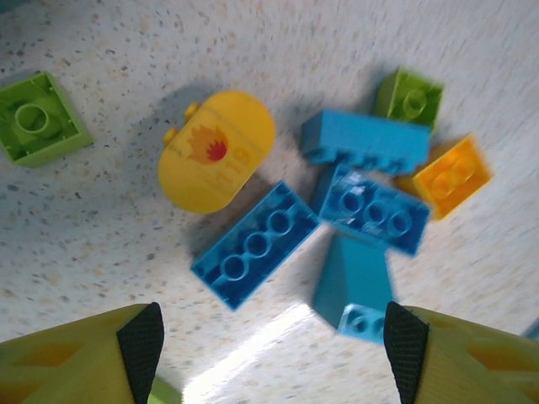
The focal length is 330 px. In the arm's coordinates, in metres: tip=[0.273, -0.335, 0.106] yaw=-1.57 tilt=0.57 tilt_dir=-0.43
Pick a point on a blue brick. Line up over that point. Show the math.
Blue brick: at (234, 267)
Where the gripper would land: (237, 276)
Error right in the picture: about -0.002 m
Error up in the picture: about 0.004 m
Picture right, in the arm's axes = (cos(yaw), sin(yaw)) = (cos(-1.57), sin(-1.57)) = (0.001, -1.000)
Picture up, in the arm's axes = (-sin(yaw), cos(yaw)) = (1.000, 0.001)
Move = error right * picture right + error up * picture up = -0.002 * (0.001, -1.000) + 0.004 * (1.000, 0.001) = (0.004, 0.002) m
Goal = tip + move = (0.273, -0.335) + (0.004, 0.002) = (0.277, -0.333) m
Distance to move = sqrt(0.004^2 + 0.002^2) = 0.004 m
Lined up already (within 0.02 m)? 0.004 < 0.02, so yes
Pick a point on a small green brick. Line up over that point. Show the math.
Small green brick: at (165, 389)
Where the gripper would land: (237, 276)
Error right in the picture: about -0.036 m
Error up in the picture: about -0.060 m
Picture right, in the arm's axes = (cos(yaw), sin(yaw)) = (cos(-1.57), sin(-1.57)) = (0.001, -1.000)
Picture up, in the arm's axes = (-sin(yaw), cos(yaw)) = (1.000, 0.001)
Move = error right * picture right + error up * picture up = -0.036 * (0.001, -1.000) + (-0.060) * (1.000, 0.001) = (-0.060, 0.036) m
Goal = tip + move = (0.273, -0.335) + (-0.060, 0.036) = (0.213, -0.299) m
Distance to move = sqrt((-0.060)^2 + 0.036^2) = 0.070 m
Lined up already (within 0.02 m)? 0.070 >= 0.02, so no
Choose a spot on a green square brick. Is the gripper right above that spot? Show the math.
Green square brick: at (42, 128)
Where the gripper would land: (237, 276)
Error right in the picture: about -0.088 m
Error up in the picture: about 0.069 m
Picture right, in the arm's axes = (cos(yaw), sin(yaw)) = (cos(-1.57), sin(-1.57)) = (0.001, -1.000)
Picture up, in the arm's axes = (-sin(yaw), cos(yaw)) = (1.000, 0.001)
Move = error right * picture right + error up * picture up = -0.088 * (0.001, -1.000) + 0.069 * (1.000, 0.001) = (0.069, 0.088) m
Goal = tip + move = (0.273, -0.335) + (0.069, 0.088) = (0.342, -0.247) m
Distance to move = sqrt(0.069^2 + 0.088^2) = 0.112 m
Lined up (within 0.02 m)? 0.112 >= 0.02, so no
